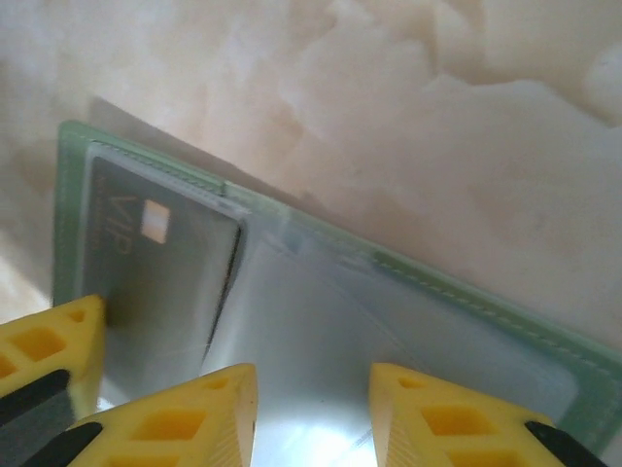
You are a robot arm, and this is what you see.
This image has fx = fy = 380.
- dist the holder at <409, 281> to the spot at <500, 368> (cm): 2.7
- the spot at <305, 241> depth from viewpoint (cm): 9.6
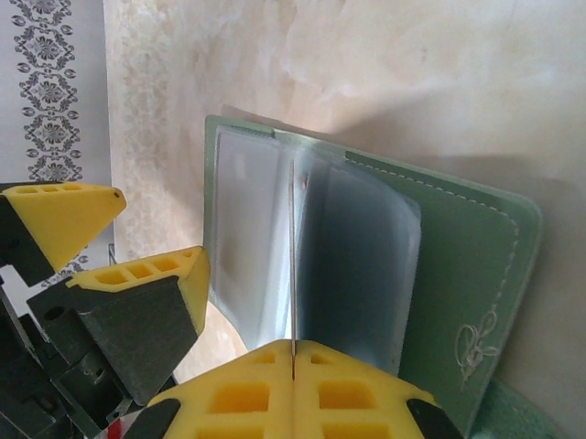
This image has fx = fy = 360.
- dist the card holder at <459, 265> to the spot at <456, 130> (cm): 3.1
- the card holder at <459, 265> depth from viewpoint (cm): 8.3
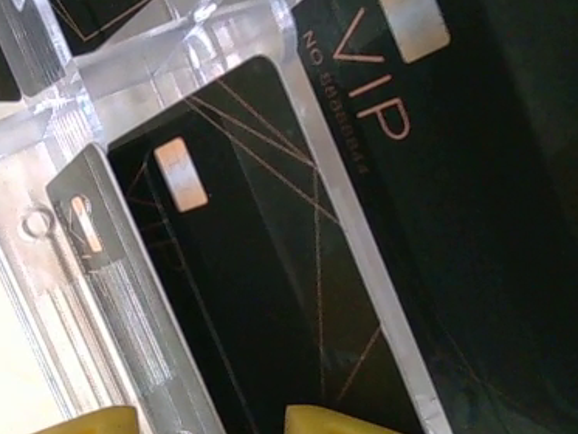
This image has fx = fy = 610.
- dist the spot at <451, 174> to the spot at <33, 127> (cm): 9.5
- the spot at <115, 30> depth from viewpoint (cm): 8.8
